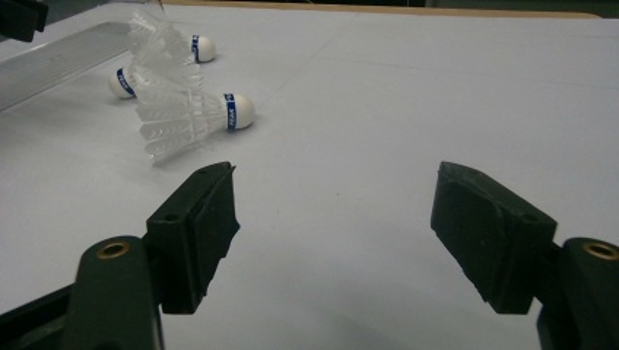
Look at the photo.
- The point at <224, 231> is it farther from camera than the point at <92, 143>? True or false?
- False.
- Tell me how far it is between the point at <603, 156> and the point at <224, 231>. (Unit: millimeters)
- Roughly 229 mm.
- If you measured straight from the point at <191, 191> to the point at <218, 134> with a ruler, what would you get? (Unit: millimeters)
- Roughly 169 mm.
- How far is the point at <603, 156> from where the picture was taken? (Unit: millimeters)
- Roughly 191 mm.
